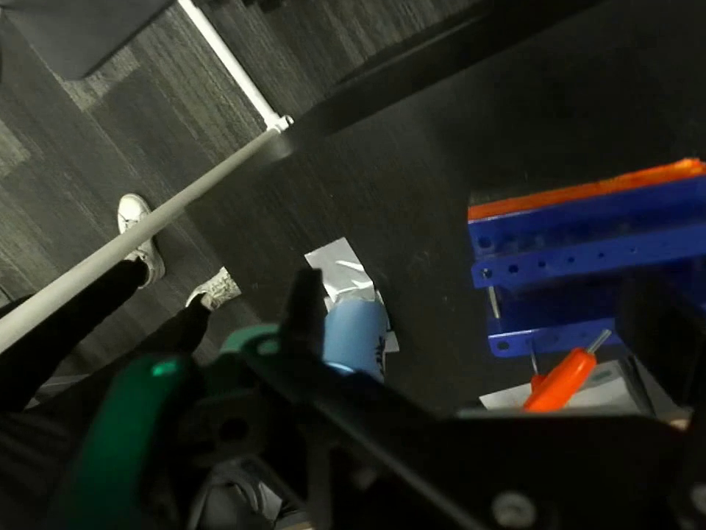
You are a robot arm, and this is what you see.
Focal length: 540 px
pixel 501,85 range from camera ... 45.3 centimetres
est. distance pixel 301,73 to pixel 257,235 ... 95.7 centimetres
depth reading for pixel 696,456 ... 7.1 centimetres
point-to-point distance pixel 274,288–pixel 501,85 ... 33.1 centimetres
camera depth of pixel 257,235 ... 59.9 centimetres
spatial distance pixel 293,244 to pixel 461,380 ... 24.0 centimetres
depth at pixel 293,244 ... 58.8 centimetres
